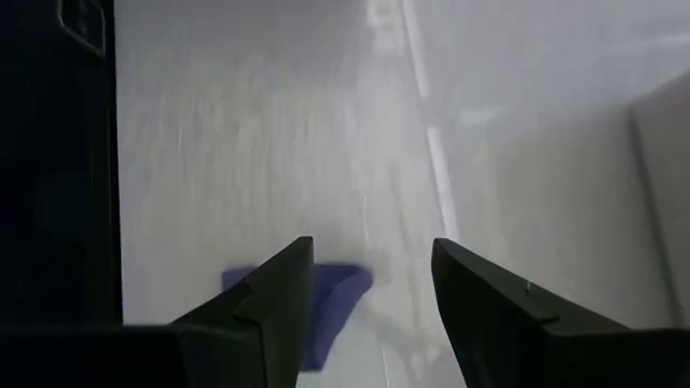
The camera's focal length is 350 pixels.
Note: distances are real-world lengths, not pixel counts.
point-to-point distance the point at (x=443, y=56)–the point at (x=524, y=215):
152 mm
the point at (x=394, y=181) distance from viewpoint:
289 mm
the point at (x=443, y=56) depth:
302 mm
